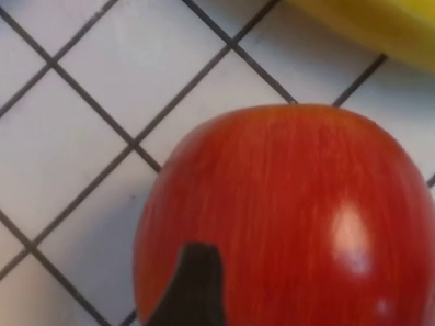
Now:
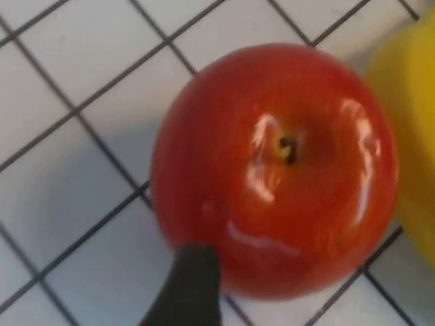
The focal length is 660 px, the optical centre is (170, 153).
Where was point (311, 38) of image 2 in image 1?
out of view
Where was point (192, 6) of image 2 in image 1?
out of view
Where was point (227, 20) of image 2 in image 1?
out of view
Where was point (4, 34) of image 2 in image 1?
out of view
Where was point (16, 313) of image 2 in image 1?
out of view
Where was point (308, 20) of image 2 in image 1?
out of view
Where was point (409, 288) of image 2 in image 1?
out of view
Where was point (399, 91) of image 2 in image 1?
out of view
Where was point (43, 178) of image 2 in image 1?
out of view
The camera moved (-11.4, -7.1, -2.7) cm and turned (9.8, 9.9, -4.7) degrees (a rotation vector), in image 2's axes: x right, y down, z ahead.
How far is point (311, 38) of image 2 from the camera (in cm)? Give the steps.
In image 1: out of view, so can't triangulate
Depth ≈ 27.2 cm
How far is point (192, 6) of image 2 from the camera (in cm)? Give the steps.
In image 1: out of view, so can't triangulate
Depth ≈ 26.9 cm
